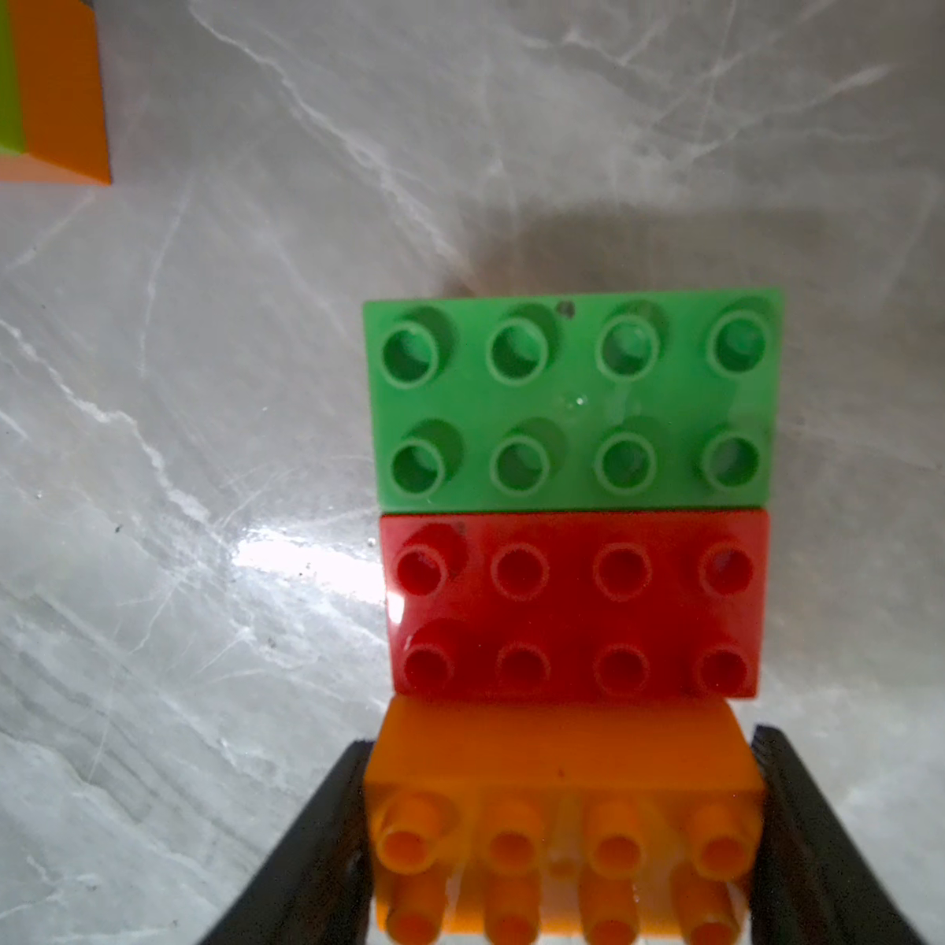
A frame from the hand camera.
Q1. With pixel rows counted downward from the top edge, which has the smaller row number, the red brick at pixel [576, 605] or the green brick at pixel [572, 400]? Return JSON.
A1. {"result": "the green brick"}

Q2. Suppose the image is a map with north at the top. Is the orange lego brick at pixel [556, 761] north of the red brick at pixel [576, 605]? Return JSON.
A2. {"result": "no"}

